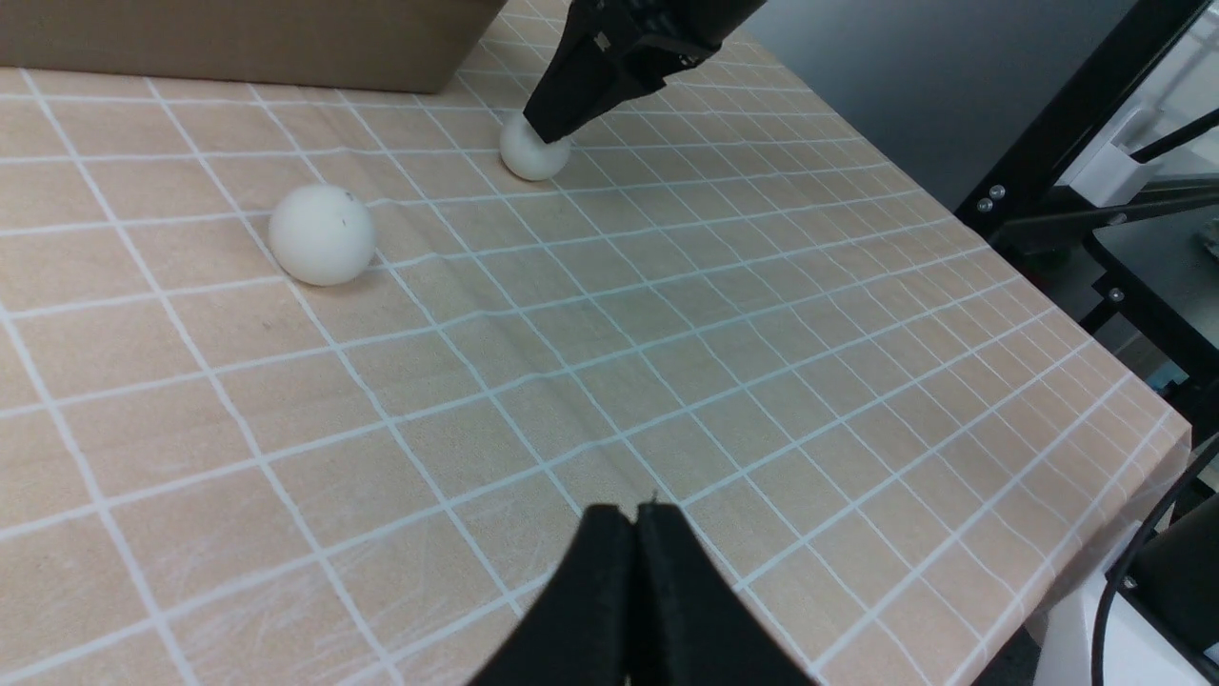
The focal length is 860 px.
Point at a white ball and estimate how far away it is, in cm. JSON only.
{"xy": [324, 234], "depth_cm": 31.9}
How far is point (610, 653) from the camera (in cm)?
8.0
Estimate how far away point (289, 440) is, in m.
0.284
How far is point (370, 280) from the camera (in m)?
0.358
